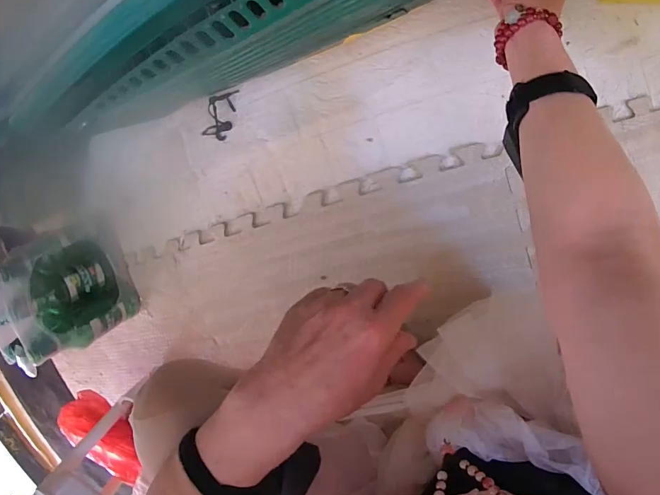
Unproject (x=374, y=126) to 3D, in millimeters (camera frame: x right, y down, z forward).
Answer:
(54, -154, 538)

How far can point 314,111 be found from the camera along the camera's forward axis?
552mm

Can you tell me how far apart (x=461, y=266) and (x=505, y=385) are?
253mm

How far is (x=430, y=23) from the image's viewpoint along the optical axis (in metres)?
0.47

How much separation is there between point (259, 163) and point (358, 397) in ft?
1.35

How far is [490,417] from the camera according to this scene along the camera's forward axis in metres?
0.29

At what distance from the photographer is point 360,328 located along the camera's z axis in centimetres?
27.5

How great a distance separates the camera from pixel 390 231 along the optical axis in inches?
22.58

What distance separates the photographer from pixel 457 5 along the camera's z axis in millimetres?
456

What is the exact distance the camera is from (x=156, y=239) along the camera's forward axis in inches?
27.89

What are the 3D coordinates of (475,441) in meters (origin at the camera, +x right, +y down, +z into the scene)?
(0.103, 0.155, 0.302)

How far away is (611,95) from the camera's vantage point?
0.42 m

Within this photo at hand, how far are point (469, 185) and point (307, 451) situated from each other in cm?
37.4

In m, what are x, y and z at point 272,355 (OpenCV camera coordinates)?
(-0.039, 0.069, 0.275)

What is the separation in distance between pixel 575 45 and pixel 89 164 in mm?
793

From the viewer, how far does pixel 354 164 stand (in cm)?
56.0
